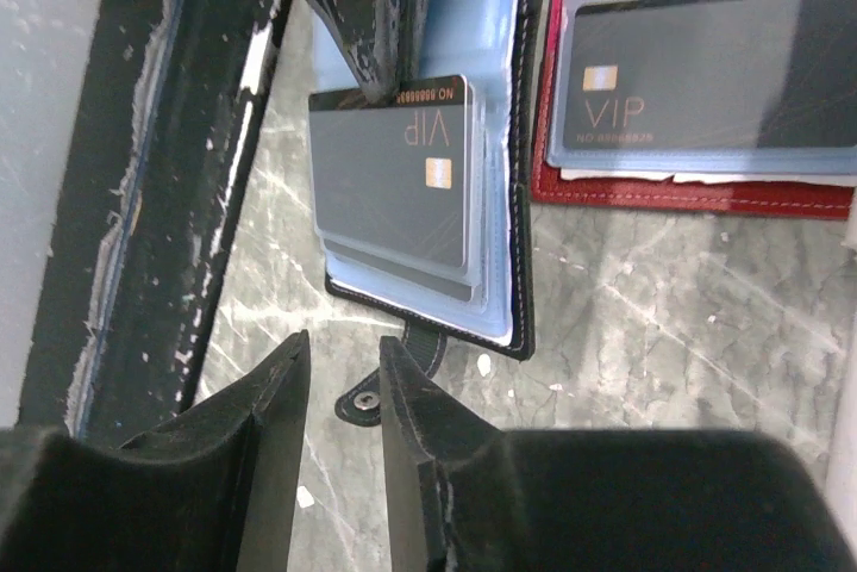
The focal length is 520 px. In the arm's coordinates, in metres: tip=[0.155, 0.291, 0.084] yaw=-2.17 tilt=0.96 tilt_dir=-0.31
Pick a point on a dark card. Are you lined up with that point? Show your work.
Dark card: at (700, 74)
Where the gripper would land if lowered straight down: (418, 332)
Offset right in the picture ≈ 0.103 m
Offset up in the picture ≈ 0.090 m
Picture right, in the arm's axes = (cos(yaw), sin(yaw)) = (cos(-2.17), sin(-2.17)) = (-0.564, -0.826)
Picture up, in the arm's axes = (-sin(yaw), cos(yaw)) = (0.826, -0.564)
Move = offset right × picture right + offset up × picture up = 0.103 × (-0.564, -0.826) + 0.090 × (0.826, -0.564) = (0.016, -0.136) m
New position = tip + move = (0.155, 0.291) + (0.016, -0.136) = (0.171, 0.155) m
Length of the move = √(0.016² + (-0.136)²) = 0.137 m
Lined up (within 0.02 m)? 0.137 ≥ 0.02, so no
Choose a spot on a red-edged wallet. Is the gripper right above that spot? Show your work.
Red-edged wallet: at (770, 199)
Where the gripper would land if lowered straight down: (418, 332)
Offset right in the picture ≈ 0.123 m
Offset up in the picture ≈ 0.047 m
Picture right, in the arm's axes = (cos(yaw), sin(yaw)) = (cos(-2.17), sin(-2.17)) = (-0.564, -0.826)
Picture up, in the arm's axes = (-sin(yaw), cos(yaw)) = (0.826, -0.564)
Move = offset right × picture right + offset up × picture up = 0.123 × (-0.564, -0.826) + 0.047 × (0.826, -0.564) = (-0.031, -0.128) m
New position = tip + move = (0.155, 0.291) + (-0.031, -0.128) = (0.124, 0.163) m
Length of the move = √((-0.031)² + (-0.128)²) = 0.132 m
Lined up (within 0.02 m)? 0.132 ≥ 0.02, so no
